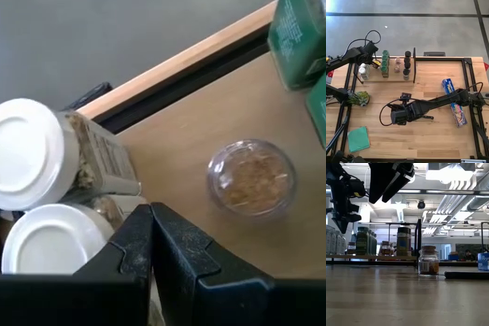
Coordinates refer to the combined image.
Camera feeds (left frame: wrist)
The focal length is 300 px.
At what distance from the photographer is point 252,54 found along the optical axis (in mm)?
220

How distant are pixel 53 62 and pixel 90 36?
0.597ft

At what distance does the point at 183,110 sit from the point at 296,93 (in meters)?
0.07

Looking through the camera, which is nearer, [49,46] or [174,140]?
[174,140]

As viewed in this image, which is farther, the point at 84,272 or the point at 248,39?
the point at 248,39

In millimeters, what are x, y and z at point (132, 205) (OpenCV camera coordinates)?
(-17, 23, 158)

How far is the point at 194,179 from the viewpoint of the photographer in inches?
7.96

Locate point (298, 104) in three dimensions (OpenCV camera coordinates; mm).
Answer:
(81, -36, 196)

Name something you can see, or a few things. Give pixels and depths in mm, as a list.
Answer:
- white caps [13, 163]: 109 mm

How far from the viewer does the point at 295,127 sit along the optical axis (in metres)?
0.20

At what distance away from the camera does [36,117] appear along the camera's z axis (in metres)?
0.11

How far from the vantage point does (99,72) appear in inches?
44.89

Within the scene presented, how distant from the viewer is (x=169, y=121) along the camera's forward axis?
8.27 inches

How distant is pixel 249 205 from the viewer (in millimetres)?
141

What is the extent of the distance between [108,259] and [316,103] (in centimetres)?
15.2

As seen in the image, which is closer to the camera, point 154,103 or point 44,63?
point 154,103

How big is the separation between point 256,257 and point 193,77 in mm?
132

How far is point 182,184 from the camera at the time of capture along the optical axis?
203 mm
